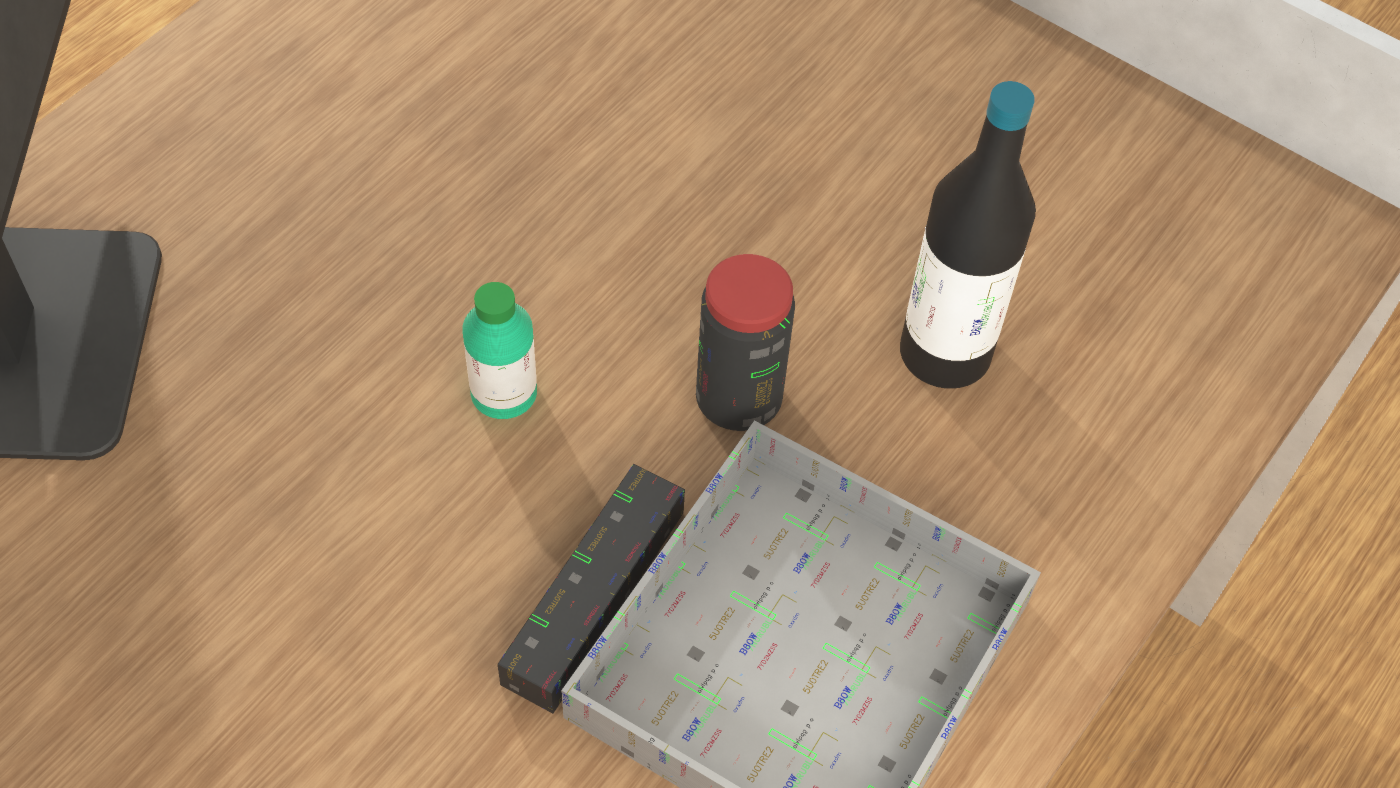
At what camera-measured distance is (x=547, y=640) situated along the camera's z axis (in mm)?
1270

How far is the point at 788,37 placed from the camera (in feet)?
5.434

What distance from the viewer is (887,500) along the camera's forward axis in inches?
52.55

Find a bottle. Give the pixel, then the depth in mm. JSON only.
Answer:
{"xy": [500, 353], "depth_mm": 1342}

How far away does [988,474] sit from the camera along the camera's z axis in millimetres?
1403

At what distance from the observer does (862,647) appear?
131.4 cm

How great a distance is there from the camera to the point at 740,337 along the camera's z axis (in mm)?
1308

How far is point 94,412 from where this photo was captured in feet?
4.572

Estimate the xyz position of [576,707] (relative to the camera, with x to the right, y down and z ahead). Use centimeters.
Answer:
(-8.6, 21.8, 124.8)

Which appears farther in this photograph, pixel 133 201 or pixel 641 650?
pixel 133 201

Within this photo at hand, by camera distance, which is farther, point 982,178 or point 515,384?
point 515,384

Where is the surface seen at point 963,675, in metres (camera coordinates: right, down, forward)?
(0.192, 0.205, 1.305)

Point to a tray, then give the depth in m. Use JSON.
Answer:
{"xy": [799, 633], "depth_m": 1.319}

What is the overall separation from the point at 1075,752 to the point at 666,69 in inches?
38.82

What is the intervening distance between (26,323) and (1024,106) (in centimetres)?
80.1

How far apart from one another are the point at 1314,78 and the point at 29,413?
109.4 cm

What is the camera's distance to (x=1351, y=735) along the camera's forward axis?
2.136 m

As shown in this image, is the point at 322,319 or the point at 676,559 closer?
the point at 676,559

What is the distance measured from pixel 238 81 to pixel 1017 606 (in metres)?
0.835
